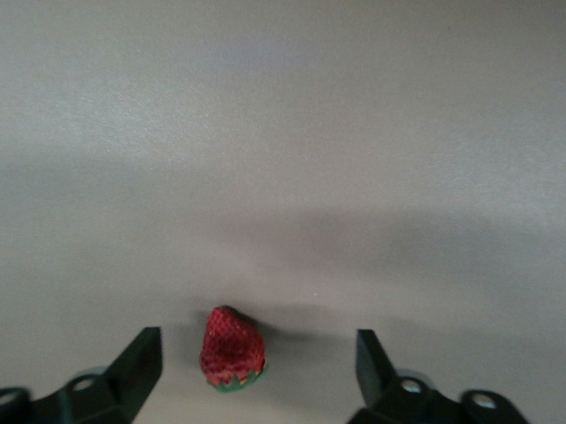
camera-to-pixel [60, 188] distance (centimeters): 17.3
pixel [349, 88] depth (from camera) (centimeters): 16.3
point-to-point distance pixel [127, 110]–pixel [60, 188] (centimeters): 5.3
